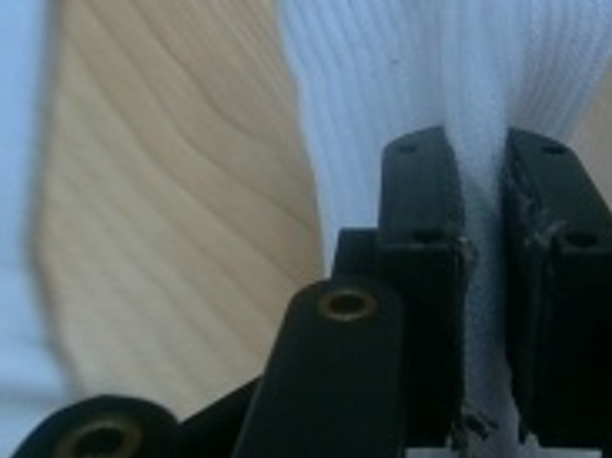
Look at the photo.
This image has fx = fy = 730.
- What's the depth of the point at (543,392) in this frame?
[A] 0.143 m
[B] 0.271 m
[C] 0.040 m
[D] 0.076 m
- D
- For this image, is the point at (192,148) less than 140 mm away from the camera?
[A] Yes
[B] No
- B
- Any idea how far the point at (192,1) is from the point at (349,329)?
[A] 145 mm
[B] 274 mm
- A
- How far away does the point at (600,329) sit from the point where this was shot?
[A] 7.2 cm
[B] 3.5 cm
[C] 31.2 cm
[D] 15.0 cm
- A
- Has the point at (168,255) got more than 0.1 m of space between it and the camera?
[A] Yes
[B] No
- A
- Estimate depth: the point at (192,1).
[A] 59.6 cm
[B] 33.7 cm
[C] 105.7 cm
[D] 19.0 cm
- D
